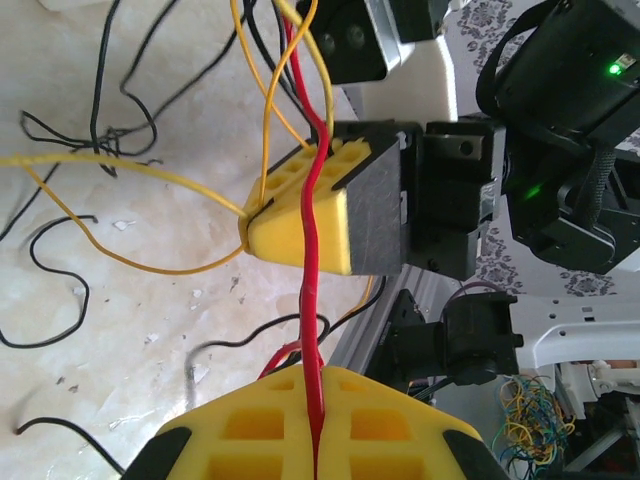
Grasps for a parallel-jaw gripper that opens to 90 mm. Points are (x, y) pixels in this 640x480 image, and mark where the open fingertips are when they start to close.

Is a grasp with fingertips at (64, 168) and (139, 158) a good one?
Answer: No

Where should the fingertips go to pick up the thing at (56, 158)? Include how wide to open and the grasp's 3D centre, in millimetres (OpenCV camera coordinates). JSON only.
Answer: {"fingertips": [[128, 189], [129, 149]], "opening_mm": 32, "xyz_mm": [-130, -53, 277]}

